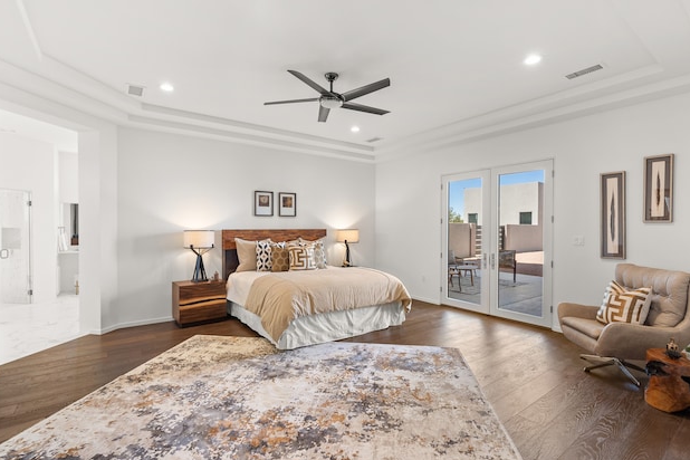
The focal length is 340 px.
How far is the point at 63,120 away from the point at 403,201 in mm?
5180

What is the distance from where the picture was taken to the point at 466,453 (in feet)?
6.73

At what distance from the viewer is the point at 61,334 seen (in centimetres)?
427

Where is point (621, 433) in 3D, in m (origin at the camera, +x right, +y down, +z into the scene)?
(1.82, 1.35, 2.29)

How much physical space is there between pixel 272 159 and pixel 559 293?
4777 millimetres

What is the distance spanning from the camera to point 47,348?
3.80m

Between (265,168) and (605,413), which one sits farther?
(265,168)

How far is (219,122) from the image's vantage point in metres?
4.86

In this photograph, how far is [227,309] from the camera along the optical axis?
5168 mm

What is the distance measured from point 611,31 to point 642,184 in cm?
198

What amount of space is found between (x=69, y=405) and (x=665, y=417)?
14.4 ft

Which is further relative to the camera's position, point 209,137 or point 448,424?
point 209,137

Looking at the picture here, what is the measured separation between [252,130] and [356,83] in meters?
2.21

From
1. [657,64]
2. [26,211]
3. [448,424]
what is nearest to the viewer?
[448,424]

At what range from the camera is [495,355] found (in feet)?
12.1

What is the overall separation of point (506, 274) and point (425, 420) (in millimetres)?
3375

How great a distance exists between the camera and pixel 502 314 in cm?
518

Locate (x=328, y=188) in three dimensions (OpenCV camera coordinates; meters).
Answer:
(-0.32, -0.81, 6.64)

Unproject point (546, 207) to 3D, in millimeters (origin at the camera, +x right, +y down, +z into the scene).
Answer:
(2717, -311, 4658)

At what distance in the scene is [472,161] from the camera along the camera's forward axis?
5521 mm

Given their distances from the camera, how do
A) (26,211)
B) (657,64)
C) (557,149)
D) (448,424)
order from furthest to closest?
1. (26,211)
2. (557,149)
3. (657,64)
4. (448,424)

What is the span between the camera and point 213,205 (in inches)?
212
